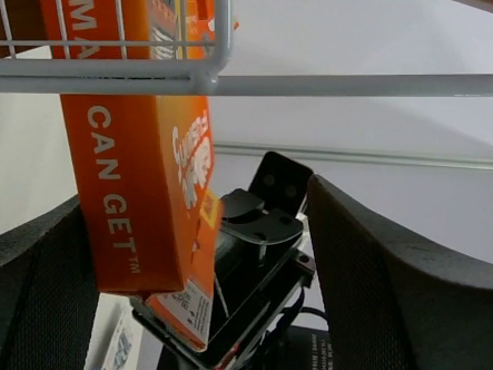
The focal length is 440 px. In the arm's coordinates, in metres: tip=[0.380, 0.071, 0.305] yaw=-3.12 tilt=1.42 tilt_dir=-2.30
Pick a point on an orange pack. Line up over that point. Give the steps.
Orange pack: at (141, 148)
Where the gripper would land: (202, 185)
Error right in the picture ≈ -0.053 m
Error up in the picture ≈ 0.018 m
Picture right, in the arm's axes = (cos(yaw), sin(yaw)) = (cos(-3.12), sin(-3.12)) = (-1.000, -0.022)
Picture up, in the arm's axes = (-sin(yaw), cos(yaw)) = (0.022, -1.000)
Move = error right × picture right + error up × picture up = -0.053 × (-1.000, -0.022) + 0.018 × (0.022, -1.000) = (0.053, -0.017) m
New position = tip + move = (0.380, 0.071) + (0.053, -0.017) = (0.433, 0.054) m
Length of the move = √(0.053² + (-0.017)²) = 0.056 m
Lined up to begin with (within 0.02 m)? 0.056 ≥ 0.02, so no
